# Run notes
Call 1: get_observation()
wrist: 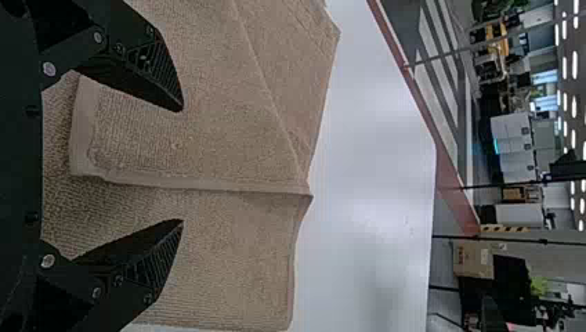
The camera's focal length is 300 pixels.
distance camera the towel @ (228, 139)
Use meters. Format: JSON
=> {"answer_m": 0.3}
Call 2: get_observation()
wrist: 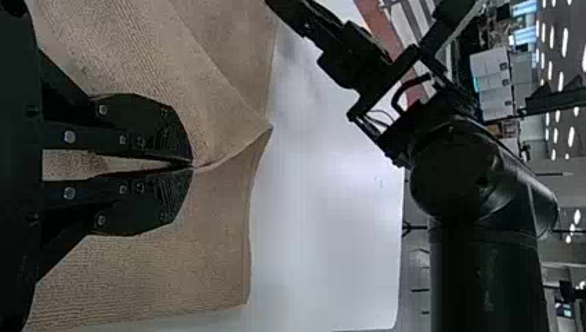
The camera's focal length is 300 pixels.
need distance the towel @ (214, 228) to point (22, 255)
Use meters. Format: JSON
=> {"answer_m": 0.2}
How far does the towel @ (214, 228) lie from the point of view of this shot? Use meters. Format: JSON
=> {"answer_m": 0.3}
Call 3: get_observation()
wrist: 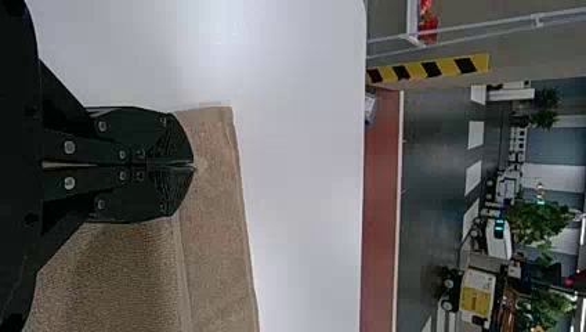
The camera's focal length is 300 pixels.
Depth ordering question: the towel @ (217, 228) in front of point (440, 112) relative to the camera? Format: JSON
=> {"answer": true}
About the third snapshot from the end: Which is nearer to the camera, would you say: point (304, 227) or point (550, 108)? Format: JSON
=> {"answer": "point (304, 227)"}
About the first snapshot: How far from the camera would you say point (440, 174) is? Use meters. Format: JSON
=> {"answer_m": 4.2}
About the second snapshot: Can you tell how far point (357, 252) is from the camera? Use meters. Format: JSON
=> {"answer_m": 0.5}
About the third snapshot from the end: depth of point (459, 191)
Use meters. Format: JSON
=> {"answer_m": 5.0}
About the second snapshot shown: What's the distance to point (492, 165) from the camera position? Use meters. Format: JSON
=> {"answer_m": 0.2}
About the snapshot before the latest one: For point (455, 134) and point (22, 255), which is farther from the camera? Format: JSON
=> {"answer": "point (455, 134)"}
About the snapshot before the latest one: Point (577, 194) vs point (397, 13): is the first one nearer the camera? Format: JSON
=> {"answer": false}
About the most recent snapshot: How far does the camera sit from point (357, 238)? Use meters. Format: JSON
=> {"answer_m": 0.5}
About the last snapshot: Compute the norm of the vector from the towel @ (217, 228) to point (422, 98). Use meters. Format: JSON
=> {"answer_m": 3.6}
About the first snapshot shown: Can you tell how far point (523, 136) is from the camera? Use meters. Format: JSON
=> {"answer_m": 7.1}
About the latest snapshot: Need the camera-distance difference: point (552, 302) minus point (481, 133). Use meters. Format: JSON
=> {"answer_m": 2.4}
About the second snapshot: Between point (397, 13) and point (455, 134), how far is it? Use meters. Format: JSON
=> {"answer_m": 4.1}
